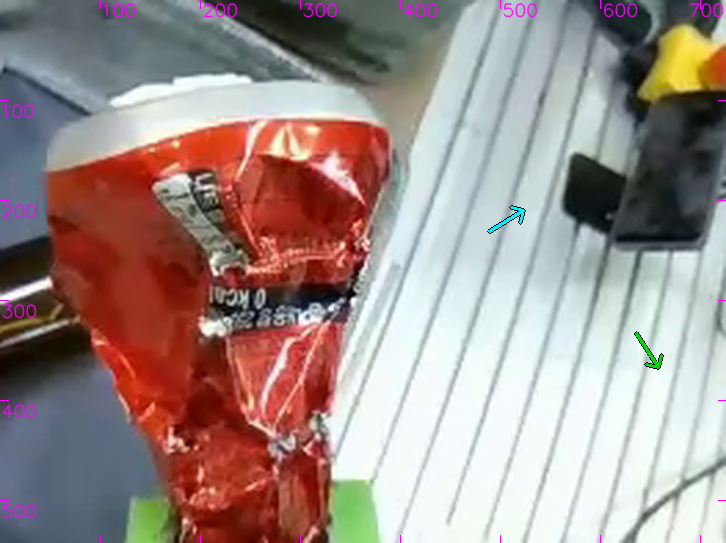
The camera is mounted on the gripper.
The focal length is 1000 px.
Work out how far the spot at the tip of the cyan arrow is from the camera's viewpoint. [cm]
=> roughly 74.4 centimeters
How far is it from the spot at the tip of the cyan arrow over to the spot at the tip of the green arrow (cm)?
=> roughly 15.9 centimeters
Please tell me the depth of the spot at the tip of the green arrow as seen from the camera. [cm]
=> roughly 74.5 centimeters
